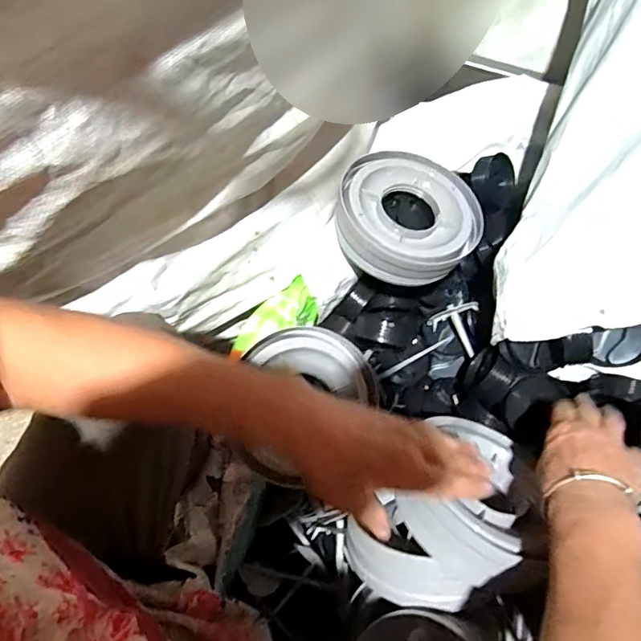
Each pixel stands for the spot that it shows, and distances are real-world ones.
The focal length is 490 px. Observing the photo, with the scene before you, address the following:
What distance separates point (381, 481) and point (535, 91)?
2.012 feet

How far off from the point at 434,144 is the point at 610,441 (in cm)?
45.1

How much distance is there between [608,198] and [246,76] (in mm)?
337

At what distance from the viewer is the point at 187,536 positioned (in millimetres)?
495

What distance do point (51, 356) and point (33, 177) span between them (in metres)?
0.12

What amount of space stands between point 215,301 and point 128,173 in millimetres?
247

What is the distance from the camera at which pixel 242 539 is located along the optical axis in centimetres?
52.9

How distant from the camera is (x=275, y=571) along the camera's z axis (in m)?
0.55

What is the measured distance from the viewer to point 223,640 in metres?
0.40

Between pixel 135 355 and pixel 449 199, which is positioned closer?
pixel 135 355

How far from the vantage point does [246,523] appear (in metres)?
0.54

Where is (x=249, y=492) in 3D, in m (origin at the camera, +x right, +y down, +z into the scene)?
(-0.078, 0.189, 0.544)

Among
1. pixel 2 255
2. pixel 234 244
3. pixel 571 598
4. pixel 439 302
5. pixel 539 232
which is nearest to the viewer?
pixel 571 598

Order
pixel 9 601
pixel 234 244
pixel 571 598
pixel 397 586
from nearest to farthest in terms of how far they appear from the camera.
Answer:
pixel 9 601
pixel 571 598
pixel 397 586
pixel 234 244

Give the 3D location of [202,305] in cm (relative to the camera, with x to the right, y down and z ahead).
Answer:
(-13.9, -1.8, 58.4)

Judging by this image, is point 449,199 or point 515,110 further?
point 515,110

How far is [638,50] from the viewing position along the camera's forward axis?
0.46m

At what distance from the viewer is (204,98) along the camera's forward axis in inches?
14.85

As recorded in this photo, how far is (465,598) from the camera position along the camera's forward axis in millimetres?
411

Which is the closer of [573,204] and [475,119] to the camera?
[573,204]

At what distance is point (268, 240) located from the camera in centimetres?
57.4

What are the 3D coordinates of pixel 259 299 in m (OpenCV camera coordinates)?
(-0.077, -0.027, 0.618)

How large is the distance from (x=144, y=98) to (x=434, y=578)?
0.43m
